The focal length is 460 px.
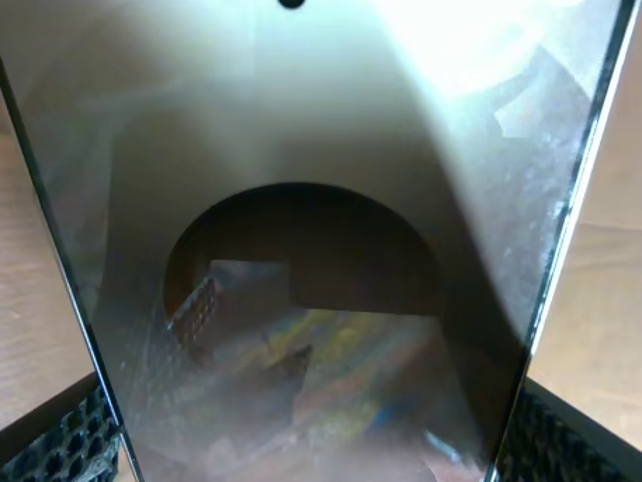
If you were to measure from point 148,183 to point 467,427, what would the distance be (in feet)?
0.239

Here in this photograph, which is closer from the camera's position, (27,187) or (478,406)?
(478,406)

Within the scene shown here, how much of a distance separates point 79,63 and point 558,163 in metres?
0.067

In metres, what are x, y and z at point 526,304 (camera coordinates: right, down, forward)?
(0.033, 0.010, 0.075)

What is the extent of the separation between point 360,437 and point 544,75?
71 mm

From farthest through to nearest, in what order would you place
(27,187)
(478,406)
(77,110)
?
1. (27,187)
2. (478,406)
3. (77,110)

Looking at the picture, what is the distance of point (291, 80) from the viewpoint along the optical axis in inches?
2.40

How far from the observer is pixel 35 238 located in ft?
0.687

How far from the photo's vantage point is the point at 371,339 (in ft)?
0.264

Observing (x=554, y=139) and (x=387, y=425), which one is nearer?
(x=554, y=139)

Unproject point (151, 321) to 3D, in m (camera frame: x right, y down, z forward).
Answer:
(-0.030, 0.014, 0.078)

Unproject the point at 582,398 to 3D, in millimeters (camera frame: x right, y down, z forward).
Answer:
(450, 271, 795)

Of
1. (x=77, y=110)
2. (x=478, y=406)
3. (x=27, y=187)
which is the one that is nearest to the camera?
(x=77, y=110)

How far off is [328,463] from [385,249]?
0.165 feet

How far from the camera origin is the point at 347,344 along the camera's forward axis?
0.266ft

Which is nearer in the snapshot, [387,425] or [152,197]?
[152,197]

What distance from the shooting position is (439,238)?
7.1 centimetres

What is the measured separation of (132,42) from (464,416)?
8.4 centimetres

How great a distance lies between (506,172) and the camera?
66 mm

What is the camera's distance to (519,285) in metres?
0.073

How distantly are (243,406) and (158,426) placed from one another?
0.019 meters

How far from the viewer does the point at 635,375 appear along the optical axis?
0.748m

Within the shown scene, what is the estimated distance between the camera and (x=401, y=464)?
9.3cm
